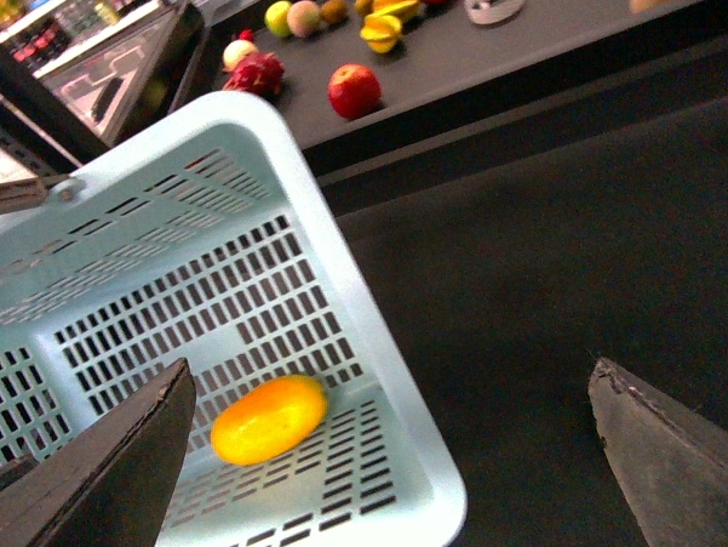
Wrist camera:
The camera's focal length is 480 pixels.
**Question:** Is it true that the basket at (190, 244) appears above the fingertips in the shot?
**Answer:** yes

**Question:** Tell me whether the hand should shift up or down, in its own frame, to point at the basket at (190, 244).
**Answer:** down

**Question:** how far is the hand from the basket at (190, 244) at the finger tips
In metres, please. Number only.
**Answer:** 0.384

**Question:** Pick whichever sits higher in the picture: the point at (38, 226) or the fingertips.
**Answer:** the point at (38, 226)

